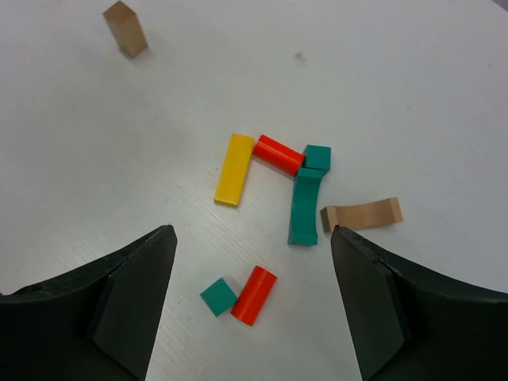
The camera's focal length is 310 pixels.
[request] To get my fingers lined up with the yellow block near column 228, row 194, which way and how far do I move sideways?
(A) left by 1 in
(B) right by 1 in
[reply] A
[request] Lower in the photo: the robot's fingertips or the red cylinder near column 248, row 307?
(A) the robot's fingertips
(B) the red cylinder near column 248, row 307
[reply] B
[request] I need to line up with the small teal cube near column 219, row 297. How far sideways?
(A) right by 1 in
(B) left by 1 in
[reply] B
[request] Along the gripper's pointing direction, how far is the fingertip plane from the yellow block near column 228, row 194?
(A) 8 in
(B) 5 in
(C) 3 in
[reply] B
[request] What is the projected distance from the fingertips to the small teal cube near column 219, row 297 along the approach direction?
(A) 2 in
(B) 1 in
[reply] B
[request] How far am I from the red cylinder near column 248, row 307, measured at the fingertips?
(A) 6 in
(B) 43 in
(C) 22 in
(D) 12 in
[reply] A
